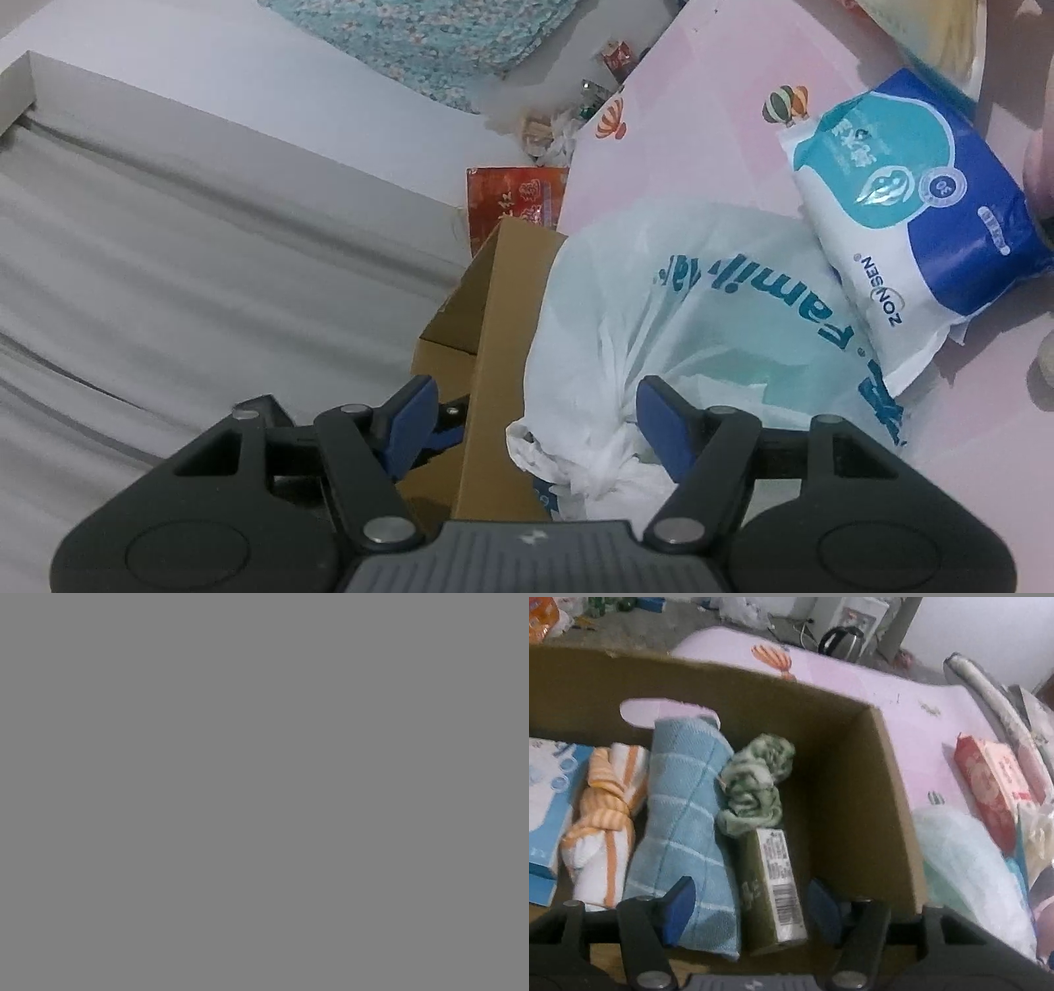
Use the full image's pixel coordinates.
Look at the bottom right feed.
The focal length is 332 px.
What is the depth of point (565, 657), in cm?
19.2
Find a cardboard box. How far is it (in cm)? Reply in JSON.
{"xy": [891, 788], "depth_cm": 17.8}
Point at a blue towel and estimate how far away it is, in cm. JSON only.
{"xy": [683, 823], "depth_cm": 20.2}
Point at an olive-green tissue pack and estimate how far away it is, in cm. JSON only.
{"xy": [774, 888], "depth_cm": 19.1}
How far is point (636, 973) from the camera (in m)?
0.062
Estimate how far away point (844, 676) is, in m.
0.477
